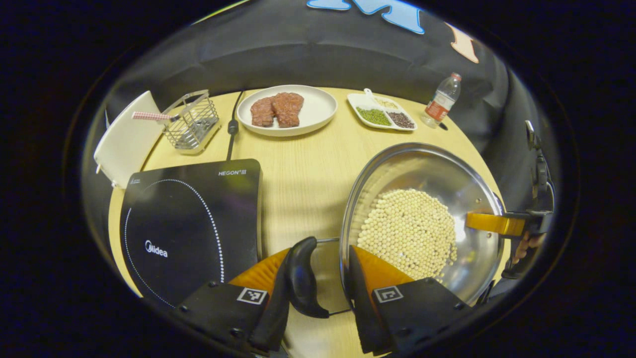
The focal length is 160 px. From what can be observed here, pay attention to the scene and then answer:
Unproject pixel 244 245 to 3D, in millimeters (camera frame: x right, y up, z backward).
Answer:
(-67, -67, -122)

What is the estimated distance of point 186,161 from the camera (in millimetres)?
227

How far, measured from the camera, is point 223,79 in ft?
1.050

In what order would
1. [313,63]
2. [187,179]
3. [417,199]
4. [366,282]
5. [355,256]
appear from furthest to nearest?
1. [313,63]
2. [417,199]
3. [187,179]
4. [355,256]
5. [366,282]

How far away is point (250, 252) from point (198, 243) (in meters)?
0.061

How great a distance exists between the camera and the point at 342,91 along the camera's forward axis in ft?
1.318

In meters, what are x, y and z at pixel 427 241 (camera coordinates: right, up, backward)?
(0.155, -0.098, -0.169)

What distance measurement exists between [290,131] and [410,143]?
0.182m

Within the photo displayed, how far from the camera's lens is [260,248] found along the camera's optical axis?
0.132m

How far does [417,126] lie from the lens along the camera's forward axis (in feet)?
1.037

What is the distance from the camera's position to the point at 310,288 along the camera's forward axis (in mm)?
90

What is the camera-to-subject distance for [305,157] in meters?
0.251

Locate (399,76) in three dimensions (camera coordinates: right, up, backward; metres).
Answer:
(0.265, 0.382, -0.358)

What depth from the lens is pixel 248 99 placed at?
29.6 centimetres

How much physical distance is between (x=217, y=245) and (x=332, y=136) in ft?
0.856

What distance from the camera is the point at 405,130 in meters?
0.307

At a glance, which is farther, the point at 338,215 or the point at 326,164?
the point at 326,164

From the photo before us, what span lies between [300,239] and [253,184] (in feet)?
0.302

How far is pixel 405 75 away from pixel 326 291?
640 millimetres

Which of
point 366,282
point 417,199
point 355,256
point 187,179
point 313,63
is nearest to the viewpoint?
point 366,282

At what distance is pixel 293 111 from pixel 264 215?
234 millimetres

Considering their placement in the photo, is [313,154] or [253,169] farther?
[313,154]
